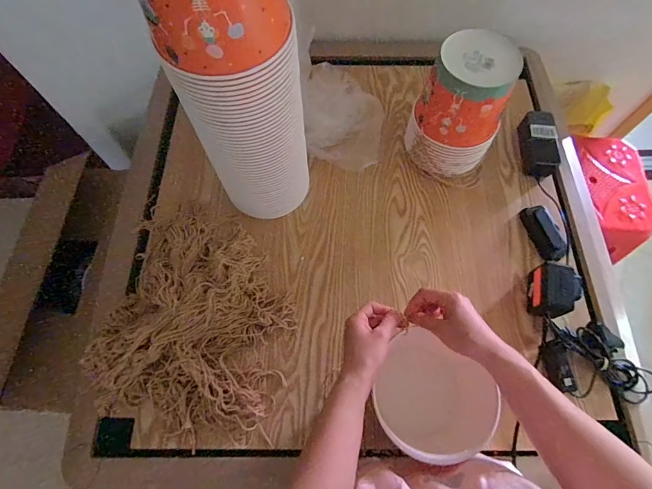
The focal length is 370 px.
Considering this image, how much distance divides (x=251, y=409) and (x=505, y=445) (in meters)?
0.391

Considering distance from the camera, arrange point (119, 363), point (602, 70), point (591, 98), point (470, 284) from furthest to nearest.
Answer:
point (602, 70) > point (591, 98) > point (470, 284) > point (119, 363)

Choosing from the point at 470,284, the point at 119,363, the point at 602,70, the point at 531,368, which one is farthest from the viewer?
the point at 602,70

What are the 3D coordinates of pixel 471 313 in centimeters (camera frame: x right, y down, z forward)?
(18.1, 8.6, 46.3)

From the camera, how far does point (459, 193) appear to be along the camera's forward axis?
742 millimetres

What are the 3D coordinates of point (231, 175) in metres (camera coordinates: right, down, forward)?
(-0.157, -0.117, 0.624)

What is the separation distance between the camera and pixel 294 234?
0.707m

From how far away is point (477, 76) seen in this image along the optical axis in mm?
574

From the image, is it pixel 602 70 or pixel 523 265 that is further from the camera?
pixel 602 70

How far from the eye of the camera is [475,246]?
0.694 m

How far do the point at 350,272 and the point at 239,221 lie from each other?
0.230 meters

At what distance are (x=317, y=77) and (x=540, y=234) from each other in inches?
20.60

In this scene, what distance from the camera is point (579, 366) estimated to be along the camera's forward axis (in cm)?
58.2

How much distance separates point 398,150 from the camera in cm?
76.7

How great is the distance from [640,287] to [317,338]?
5.978ft

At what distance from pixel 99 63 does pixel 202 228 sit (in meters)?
0.416

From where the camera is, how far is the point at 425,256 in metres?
0.687

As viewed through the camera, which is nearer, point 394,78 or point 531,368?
point 531,368

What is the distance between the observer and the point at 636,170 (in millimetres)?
935

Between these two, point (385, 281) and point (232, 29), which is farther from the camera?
point (385, 281)

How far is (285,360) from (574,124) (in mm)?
1097

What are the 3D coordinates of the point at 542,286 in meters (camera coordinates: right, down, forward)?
(0.364, 0.069, 0.622)

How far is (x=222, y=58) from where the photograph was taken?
37.6 centimetres
